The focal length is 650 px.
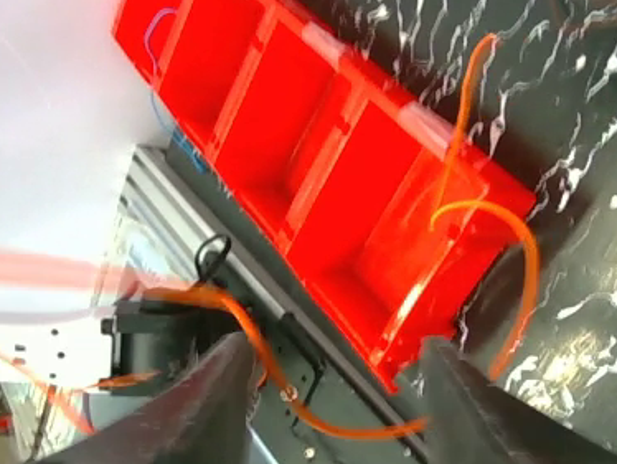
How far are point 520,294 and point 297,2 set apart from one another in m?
0.337

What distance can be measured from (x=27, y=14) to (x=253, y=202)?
1.036ft

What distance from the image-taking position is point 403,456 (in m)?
0.487

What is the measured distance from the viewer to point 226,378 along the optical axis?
116 mm

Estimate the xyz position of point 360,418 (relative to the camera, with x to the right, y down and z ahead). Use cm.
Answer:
(4.3, 15.3, 52.2)

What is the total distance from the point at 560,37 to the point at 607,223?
0.124 m

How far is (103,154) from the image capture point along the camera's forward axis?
0.796m

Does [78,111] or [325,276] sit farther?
[78,111]

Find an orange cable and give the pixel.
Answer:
[532, 274]

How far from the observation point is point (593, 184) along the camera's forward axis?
1.269 feet

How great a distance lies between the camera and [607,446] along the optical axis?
0.373 meters

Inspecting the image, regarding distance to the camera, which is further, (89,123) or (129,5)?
(89,123)

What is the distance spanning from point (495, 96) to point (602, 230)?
120 mm

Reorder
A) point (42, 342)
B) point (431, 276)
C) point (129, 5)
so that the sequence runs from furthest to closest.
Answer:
point (129, 5) → point (42, 342) → point (431, 276)

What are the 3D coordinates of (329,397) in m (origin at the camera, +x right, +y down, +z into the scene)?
(0.018, 0.142, 0.550)

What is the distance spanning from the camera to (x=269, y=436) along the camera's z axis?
604mm

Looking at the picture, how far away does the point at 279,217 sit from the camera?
21.91 inches

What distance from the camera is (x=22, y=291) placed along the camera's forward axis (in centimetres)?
83.7
